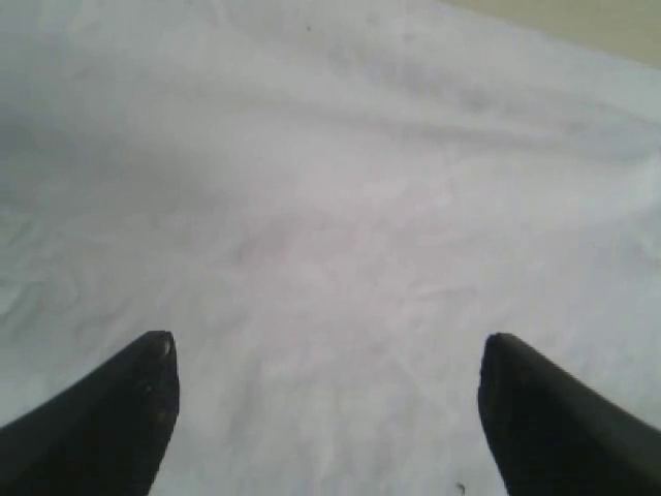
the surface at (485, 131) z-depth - 19.7 cm
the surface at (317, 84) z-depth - 20.0 cm
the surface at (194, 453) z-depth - 19.9 cm
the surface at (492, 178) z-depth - 19.6 cm
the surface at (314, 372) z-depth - 19.9 cm
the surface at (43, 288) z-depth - 15.8 cm
